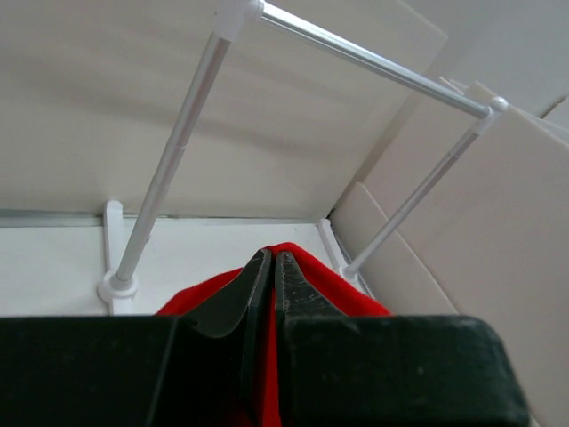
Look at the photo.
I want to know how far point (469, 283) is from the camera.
0.755 metres
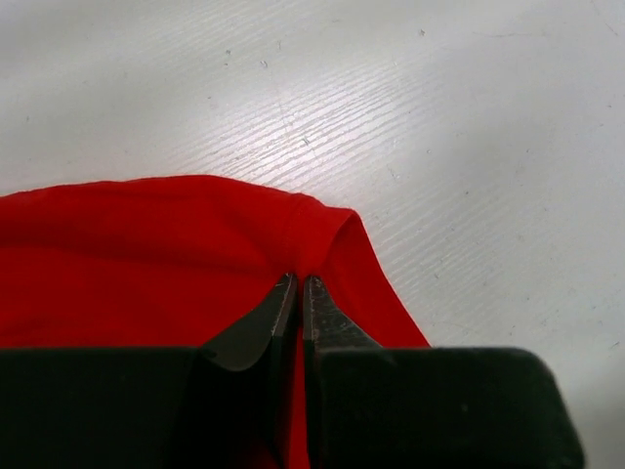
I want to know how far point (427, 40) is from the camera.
0.201 metres
